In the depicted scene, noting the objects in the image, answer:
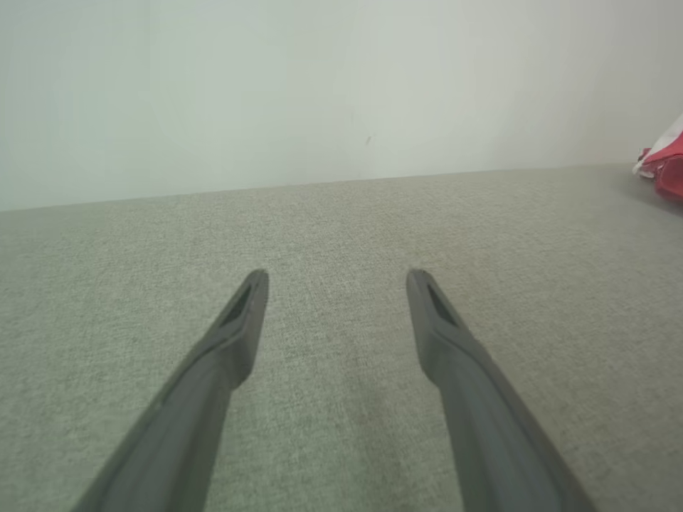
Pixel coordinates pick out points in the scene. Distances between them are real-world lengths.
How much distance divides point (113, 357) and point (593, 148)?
2.698 feet

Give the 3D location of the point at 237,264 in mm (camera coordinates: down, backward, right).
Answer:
(5, -205, -62)

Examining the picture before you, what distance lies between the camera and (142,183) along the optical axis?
0.449 m

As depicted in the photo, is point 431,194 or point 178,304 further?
point 431,194

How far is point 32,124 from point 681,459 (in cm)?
59.8

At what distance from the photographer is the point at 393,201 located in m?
0.305

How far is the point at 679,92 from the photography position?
2.150ft

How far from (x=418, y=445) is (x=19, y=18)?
524mm

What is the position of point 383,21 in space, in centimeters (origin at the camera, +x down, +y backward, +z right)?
(-30.2, -44.8, 5.4)

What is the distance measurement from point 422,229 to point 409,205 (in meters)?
0.047

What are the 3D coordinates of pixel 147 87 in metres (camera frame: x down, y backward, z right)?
(-0.200, -0.402, -0.229)

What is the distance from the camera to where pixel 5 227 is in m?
0.243

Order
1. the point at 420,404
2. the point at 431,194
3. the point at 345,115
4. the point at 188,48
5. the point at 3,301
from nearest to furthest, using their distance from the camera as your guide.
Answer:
the point at 420,404 → the point at 3,301 → the point at 431,194 → the point at 188,48 → the point at 345,115

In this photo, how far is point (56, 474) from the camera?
0.105m

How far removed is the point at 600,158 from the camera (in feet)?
2.244

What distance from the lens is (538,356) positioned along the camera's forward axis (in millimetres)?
159

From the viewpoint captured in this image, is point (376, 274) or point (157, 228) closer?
point (376, 274)

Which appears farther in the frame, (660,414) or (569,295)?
(569,295)

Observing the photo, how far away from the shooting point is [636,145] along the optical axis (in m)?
0.694

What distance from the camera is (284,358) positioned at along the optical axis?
0.149 meters

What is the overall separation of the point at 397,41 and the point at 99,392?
508 millimetres

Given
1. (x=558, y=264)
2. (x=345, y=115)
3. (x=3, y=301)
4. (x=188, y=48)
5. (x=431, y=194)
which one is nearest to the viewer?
(x=3, y=301)

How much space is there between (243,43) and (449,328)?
1.471 feet
